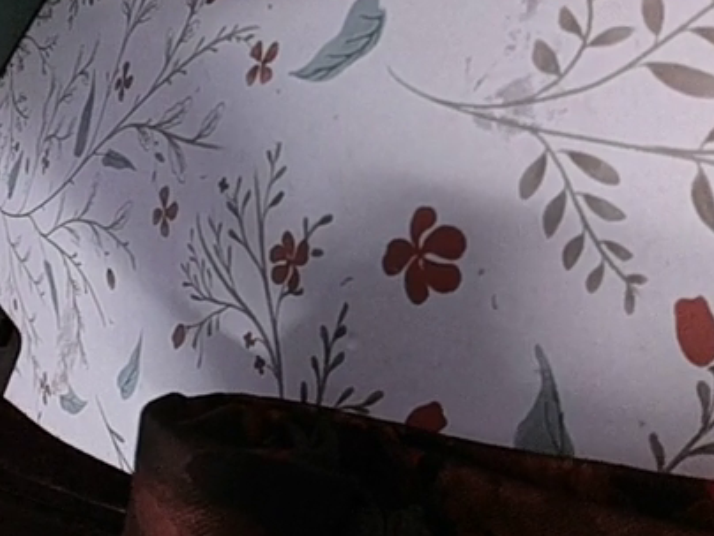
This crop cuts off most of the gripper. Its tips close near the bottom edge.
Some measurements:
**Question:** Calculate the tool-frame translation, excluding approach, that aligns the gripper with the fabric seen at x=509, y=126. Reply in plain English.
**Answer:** The sideways and vertical offset from the gripper's axis to the fabric seen at x=509, y=126 is 20mm right and 60mm up.

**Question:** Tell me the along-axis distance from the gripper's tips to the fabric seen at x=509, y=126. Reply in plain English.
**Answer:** The forward offset of the fabric seen at x=509, y=126 from the gripper's fingertips along the gripper's axis is 31mm.

